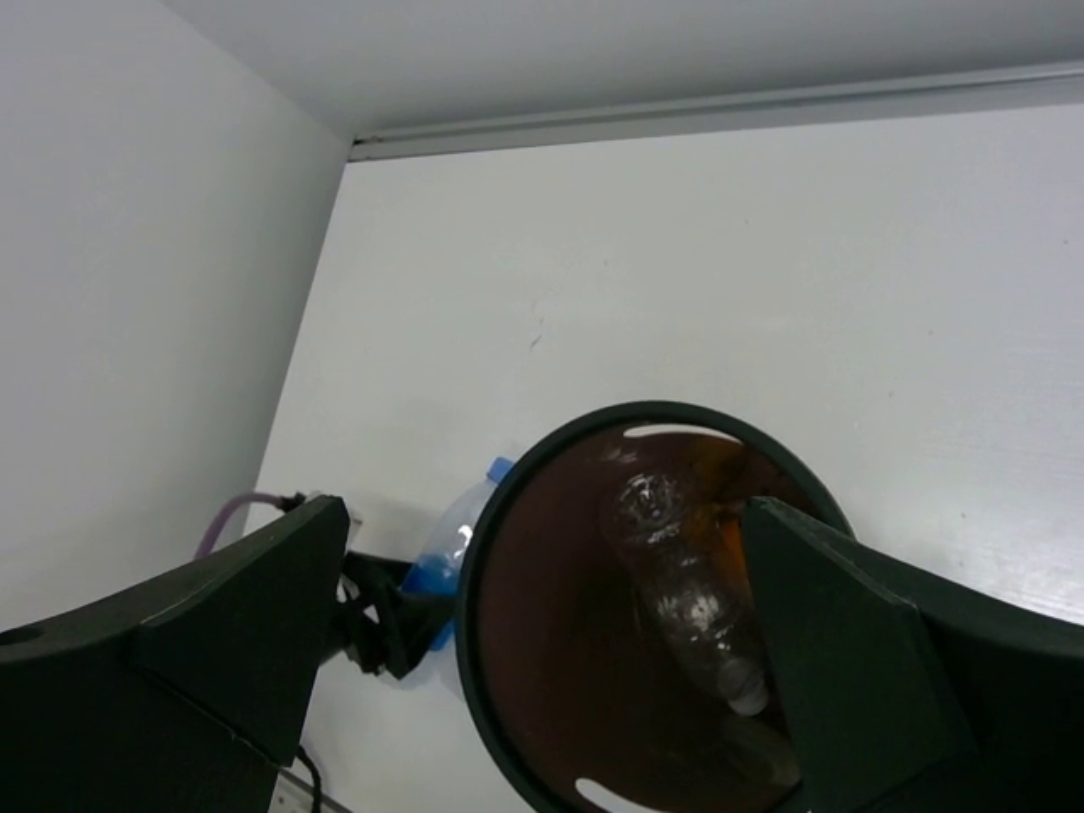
> Am I right that the bottle at [661, 525] is wider than 120 mm?
(A) Yes
(B) No
B
> Any idea how far the bottle at [661, 525] is from the metal strip at [1040, 85]?
(A) 254 mm
(B) 435 mm
B
> What's the camera depth reading for the bottle at [661, 525]?
(A) 385 mm
(B) 644 mm
(C) 230 mm
(D) 1079 mm
A
> Please report the distance between the lens and the metal strip at [1040, 85].
(A) 337 mm
(B) 483 mm
B
